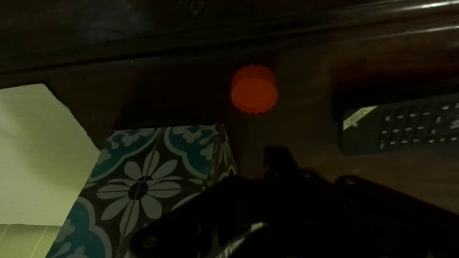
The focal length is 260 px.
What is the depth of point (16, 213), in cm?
43.4
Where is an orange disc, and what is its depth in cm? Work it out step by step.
Pixel: (254, 91)
Edges: (253, 112), (255, 65)
Size in pixels = sqrt((255 - 253)^2 + (112 - 65)^2) = 47 px
True size: about 3.3 cm
Distance = focal length * true size / size in pixels = 260 * 3.3 / 47 = 18.3 cm
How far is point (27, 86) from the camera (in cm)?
22.1
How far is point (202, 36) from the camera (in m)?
0.175
